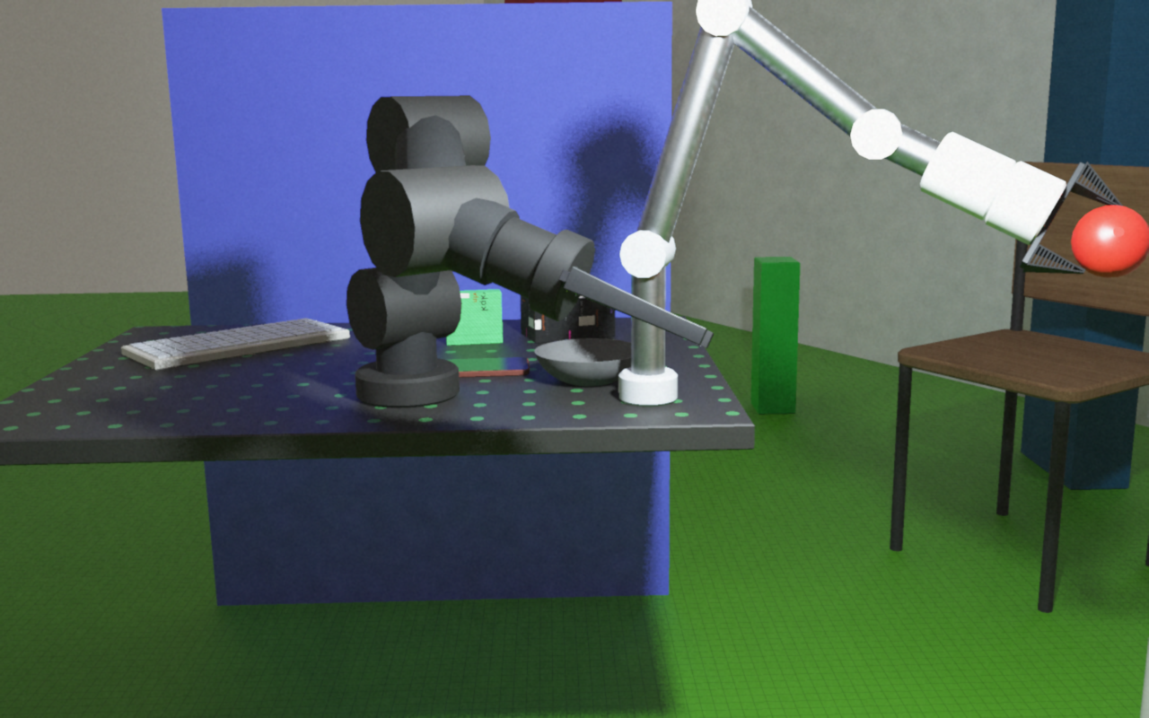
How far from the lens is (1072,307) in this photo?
2885 millimetres

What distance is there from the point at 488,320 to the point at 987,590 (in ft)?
4.275

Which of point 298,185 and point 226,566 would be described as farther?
point 226,566

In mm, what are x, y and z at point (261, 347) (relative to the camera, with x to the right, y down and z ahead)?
(-456, -16, 1646)

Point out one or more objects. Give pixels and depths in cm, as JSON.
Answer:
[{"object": "box", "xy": [478, 319], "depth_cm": 167.8}, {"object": "bowl", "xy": [585, 354], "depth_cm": 151.5}]

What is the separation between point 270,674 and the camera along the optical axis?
2.041m

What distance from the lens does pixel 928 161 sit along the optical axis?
1.224 m

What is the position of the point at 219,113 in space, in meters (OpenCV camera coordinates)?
(-0.661, -0.457, 2.100)

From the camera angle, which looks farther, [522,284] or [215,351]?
[215,351]

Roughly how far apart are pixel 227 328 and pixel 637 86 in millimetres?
867

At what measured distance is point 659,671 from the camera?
6.661 ft

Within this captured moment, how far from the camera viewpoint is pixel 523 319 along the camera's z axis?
173.3 cm

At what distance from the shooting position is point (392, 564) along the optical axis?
231.2 cm

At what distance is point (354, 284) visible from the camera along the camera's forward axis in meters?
1.356

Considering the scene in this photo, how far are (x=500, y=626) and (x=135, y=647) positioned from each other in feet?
2.281

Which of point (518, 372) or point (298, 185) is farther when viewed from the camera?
point (298, 185)

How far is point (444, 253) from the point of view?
3.347 feet

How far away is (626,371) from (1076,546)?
1664 millimetres
